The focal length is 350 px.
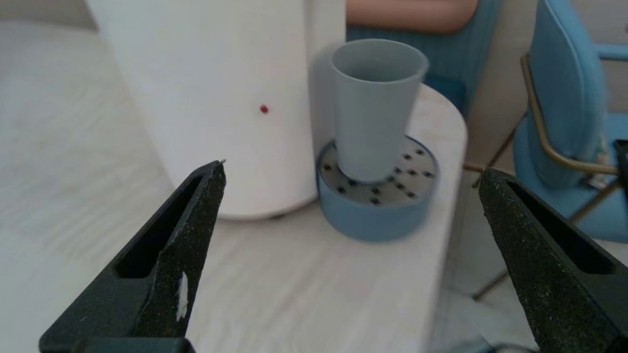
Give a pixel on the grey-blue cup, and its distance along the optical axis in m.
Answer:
(375, 108), 0.280 m

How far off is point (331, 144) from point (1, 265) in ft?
1.17

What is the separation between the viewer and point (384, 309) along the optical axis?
29.3 cm

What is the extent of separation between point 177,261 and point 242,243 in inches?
10.67

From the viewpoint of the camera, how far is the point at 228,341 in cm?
28.1

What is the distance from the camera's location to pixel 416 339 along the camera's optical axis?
272 mm

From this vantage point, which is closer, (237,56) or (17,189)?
(237,56)

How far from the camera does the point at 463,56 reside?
101.6 cm

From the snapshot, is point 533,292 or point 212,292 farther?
point 212,292

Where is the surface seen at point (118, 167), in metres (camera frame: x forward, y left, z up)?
(0.463, 0.254, 0.012)

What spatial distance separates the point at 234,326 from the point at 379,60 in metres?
0.26

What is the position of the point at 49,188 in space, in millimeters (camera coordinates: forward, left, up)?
(441, 329, -15)

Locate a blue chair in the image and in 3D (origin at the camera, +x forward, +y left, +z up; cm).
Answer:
(563, 106), at (63.3, -45.4, 12.7)

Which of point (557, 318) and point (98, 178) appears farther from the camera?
point (98, 178)

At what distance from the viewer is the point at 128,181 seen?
0.44m

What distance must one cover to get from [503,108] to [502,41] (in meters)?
0.21

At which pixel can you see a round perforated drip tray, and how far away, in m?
(376, 196), 0.330 m

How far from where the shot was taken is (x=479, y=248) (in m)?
1.14

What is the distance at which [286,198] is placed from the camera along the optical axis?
0.35 metres

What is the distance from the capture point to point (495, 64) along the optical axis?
1.03 m
